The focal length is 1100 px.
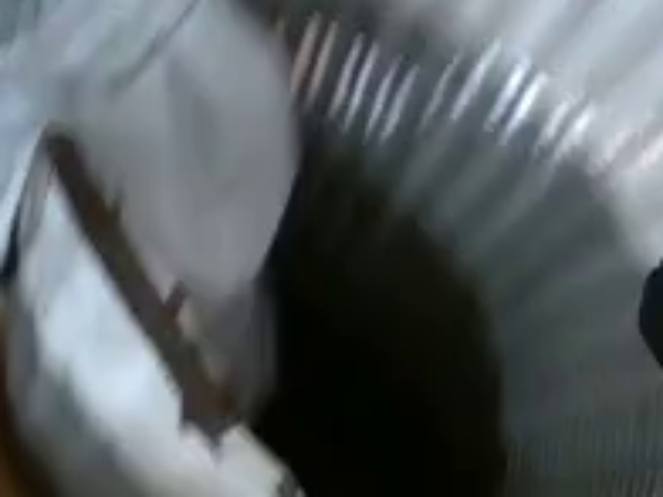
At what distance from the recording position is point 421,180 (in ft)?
2.481

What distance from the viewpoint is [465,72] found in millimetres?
691

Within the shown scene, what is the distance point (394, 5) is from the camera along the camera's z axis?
0.688 m

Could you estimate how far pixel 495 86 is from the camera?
679 mm

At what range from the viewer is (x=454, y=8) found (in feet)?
2.177

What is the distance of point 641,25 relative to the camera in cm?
58.8

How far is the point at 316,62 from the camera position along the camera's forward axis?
0.729m

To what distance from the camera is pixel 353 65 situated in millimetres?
729

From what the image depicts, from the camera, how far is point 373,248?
0.804m
